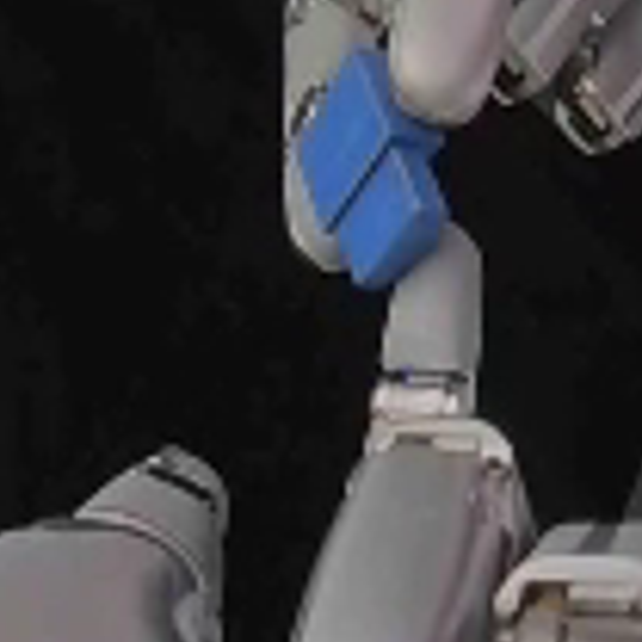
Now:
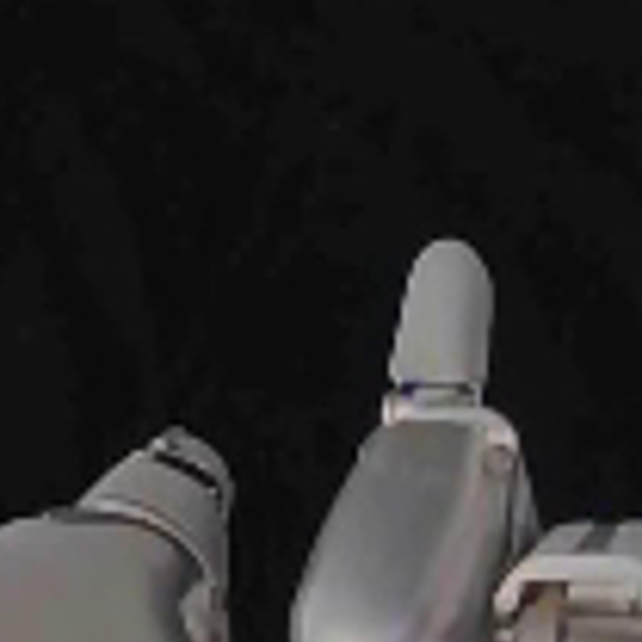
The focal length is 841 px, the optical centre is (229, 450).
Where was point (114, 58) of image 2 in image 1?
[23, 193]
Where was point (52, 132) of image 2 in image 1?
out of view
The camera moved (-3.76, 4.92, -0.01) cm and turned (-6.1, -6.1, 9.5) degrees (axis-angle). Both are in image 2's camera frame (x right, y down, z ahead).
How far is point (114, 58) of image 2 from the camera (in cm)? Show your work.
In image 1: (23, 193)
Lens distortion: too large to triangulate
Depth ≈ 73.3 cm
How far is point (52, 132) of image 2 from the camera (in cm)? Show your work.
In image 1: out of view, so can't triangulate
Depth ≈ 71.8 cm
